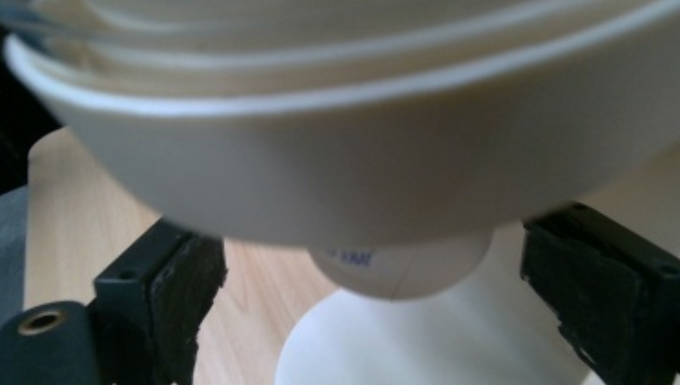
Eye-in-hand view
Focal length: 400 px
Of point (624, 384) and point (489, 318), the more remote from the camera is point (489, 318).
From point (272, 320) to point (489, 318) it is 115 millimeters.
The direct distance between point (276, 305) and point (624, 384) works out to 185 millimeters.
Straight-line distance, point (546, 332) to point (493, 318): 22 millimeters.
